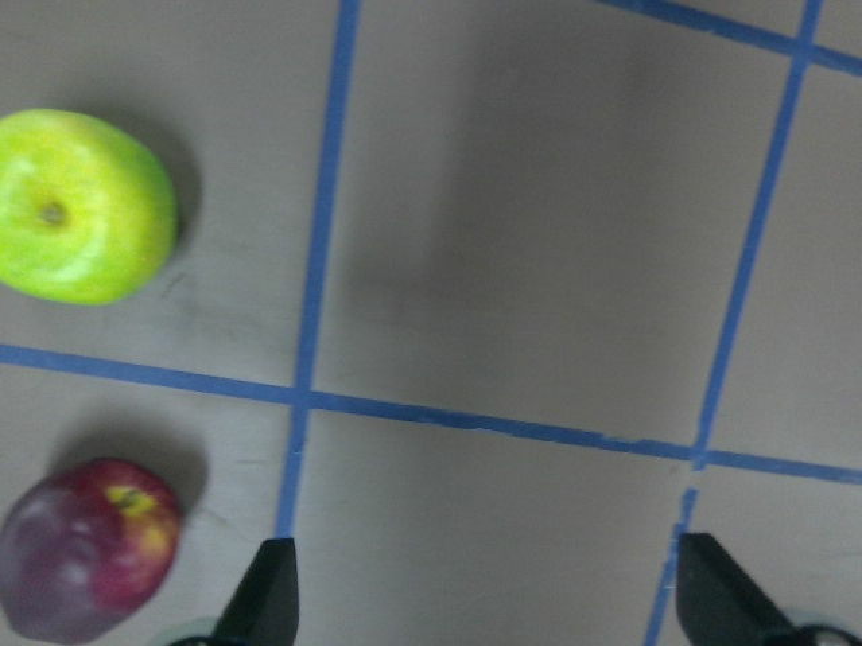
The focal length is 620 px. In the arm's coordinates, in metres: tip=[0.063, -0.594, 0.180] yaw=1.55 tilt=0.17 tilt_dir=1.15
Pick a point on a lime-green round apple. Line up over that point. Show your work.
Lime-green round apple: at (88, 201)
Spot straight below the gripper: (407, 371)
Gap right in the picture: about -0.130 m
Gap up in the picture: about 0.092 m
Picture right, in the arm's axes = (cos(yaw), sin(yaw)) = (cos(1.55), sin(1.55)) = (0.021, 1.000)
Picture up, in the arm's axes = (-sin(yaw), cos(yaw)) = (-1.000, 0.021)
Move = gap right * picture right + gap up * picture up = -0.130 * (0.021, 1.000) + 0.092 * (-1.000, 0.021) = (-0.095, -0.128) m
Goal = tip + move = (0.063, -0.594) + (-0.095, -0.128) = (-0.032, -0.722) m
Distance to move = sqrt((-0.095)^2 + (-0.128)^2) = 0.159 m
Lined up before the move (within 0.02 m)? 0.159 >= 0.02, so no
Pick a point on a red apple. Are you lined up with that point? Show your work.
Red apple: at (90, 537)
Spot straight below the gripper: (407, 371)
Gap right in the picture: about -0.146 m
Gap up in the picture: about -0.051 m
Picture right, in the arm's axes = (cos(yaw), sin(yaw)) = (cos(1.55), sin(1.55)) = (0.021, 1.000)
Picture up, in the arm's axes = (-sin(yaw), cos(yaw)) = (-1.000, 0.021)
Move = gap right * picture right + gap up * picture up = -0.146 * (0.021, 1.000) + (-0.051) * (-1.000, 0.021) = (0.048, -0.147) m
Goal = tip + move = (0.063, -0.594) + (0.048, -0.147) = (0.111, -0.741) m
Distance to move = sqrt(0.048^2 + (-0.147)^2) = 0.155 m
Lined up (within 0.02 m)? 0.155 >= 0.02, so no
